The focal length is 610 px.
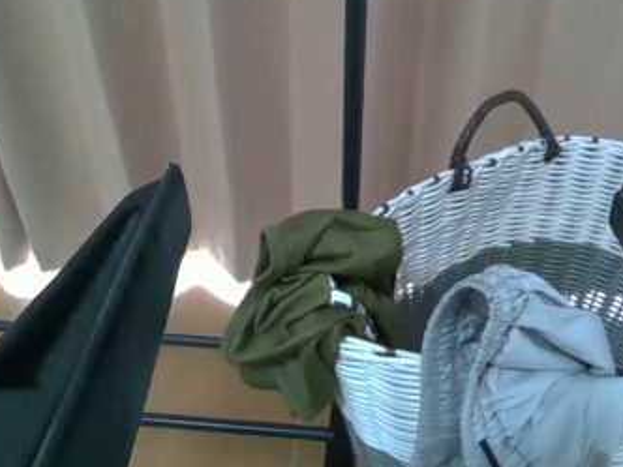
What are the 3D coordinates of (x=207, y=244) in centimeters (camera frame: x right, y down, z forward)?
(-18.8, 2.0, 113.7)

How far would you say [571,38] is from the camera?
2.733ft

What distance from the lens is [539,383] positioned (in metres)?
0.372

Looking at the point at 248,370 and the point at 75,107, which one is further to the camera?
the point at 75,107

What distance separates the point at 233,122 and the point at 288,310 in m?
0.573

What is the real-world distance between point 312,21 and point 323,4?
0.106 feet

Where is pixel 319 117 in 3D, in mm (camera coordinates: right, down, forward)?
(16, -182, 949)

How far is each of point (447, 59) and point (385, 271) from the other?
20.40 inches

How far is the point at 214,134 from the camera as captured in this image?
38.13 inches

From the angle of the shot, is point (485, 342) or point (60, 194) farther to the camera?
point (60, 194)

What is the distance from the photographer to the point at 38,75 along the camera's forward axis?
3.181 ft

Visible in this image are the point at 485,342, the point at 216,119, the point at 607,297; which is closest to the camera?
the point at 485,342

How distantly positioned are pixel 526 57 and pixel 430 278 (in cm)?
40.6

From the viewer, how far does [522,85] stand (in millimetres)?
885

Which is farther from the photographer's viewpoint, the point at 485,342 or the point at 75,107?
the point at 75,107

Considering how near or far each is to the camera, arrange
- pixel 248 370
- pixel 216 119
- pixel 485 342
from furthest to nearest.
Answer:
1. pixel 216 119
2. pixel 248 370
3. pixel 485 342

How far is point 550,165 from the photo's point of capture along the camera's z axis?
26.67 inches

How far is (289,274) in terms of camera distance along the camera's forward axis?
0.452m

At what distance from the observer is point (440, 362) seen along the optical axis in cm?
37.2

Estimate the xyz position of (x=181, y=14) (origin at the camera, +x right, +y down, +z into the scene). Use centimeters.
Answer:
(-18.2, -31.1, 86.6)

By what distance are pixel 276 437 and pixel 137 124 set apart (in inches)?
21.19

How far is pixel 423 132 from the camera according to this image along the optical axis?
3.112 ft

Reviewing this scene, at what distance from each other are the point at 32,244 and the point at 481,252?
82.7 cm
